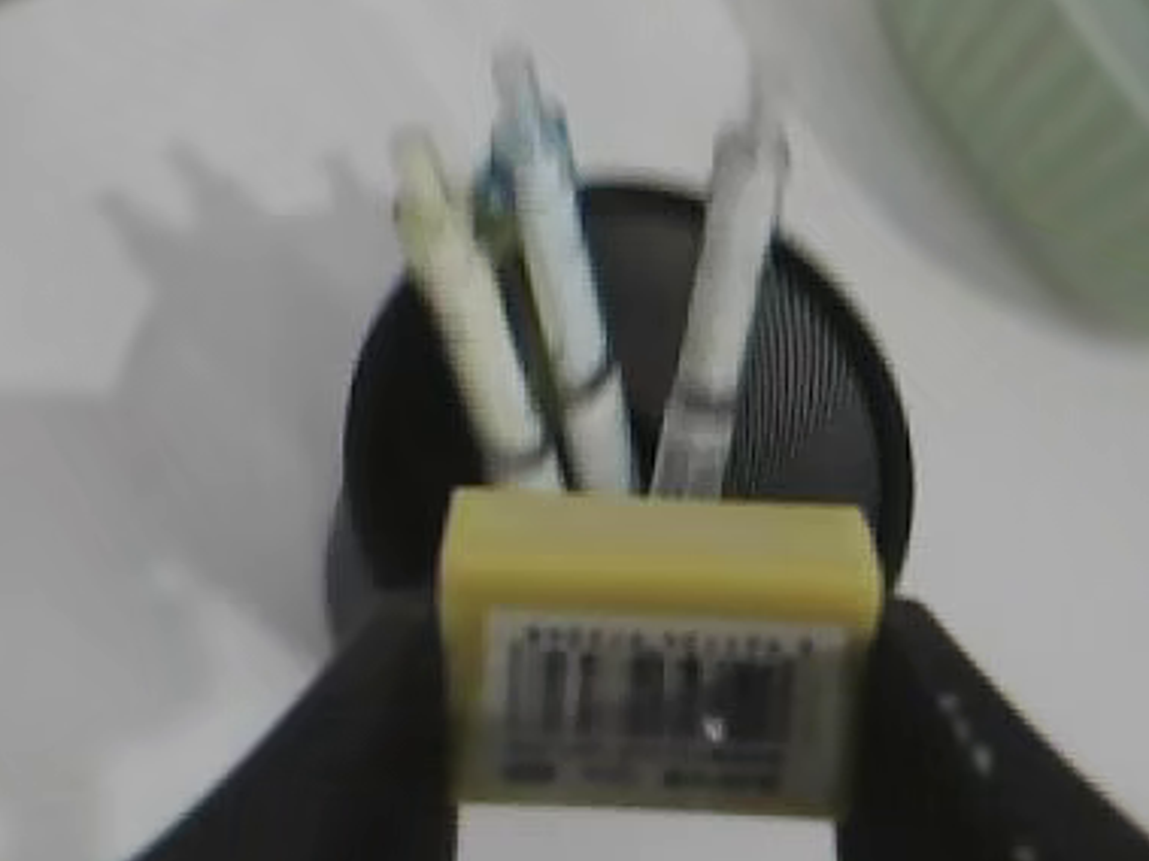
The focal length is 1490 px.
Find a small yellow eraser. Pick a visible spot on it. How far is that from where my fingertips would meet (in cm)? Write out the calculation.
Where the fingertips would meet: pixel (650, 746), depth ≈ 12.0 cm
Small yellow eraser: pixel (653, 650), depth ≈ 10.7 cm
Forward = object depth - fingertip depth = 10.7 - 12.0 = -1.3 cm
Right of the fingertips ≈ 0.0 cm
Down from the fingertips ≈ -1.1 cm
Straight-line distance = √(forward² + right² + down²) = √((-1.3)² + 0.0² + (-1.1)²) = 1.7 cm
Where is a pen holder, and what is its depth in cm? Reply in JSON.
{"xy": [820, 419], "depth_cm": 22.5}
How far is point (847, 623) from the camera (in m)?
0.107
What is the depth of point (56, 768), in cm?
27.0
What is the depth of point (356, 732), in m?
0.094
